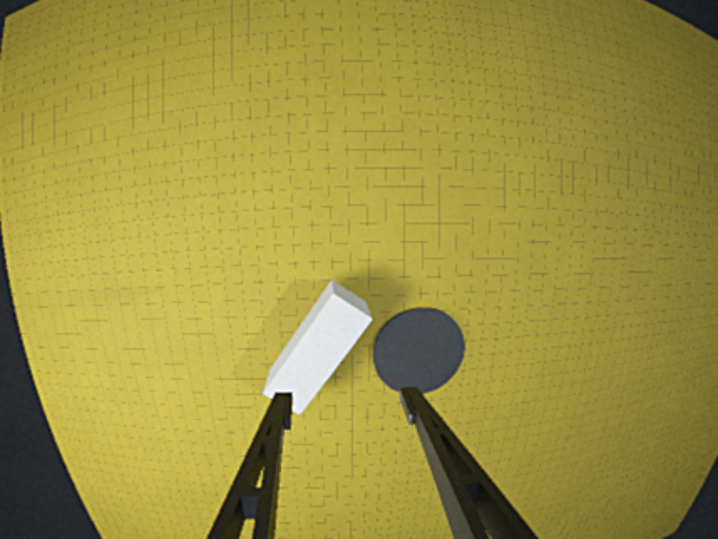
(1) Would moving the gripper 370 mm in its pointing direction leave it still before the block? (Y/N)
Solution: N
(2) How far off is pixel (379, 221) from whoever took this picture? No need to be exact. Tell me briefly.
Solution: Around 312 mm.
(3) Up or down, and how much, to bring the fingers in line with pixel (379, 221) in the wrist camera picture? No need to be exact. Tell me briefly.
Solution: Approximately 42 mm up.
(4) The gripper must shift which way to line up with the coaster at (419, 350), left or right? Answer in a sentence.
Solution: The answer is right.
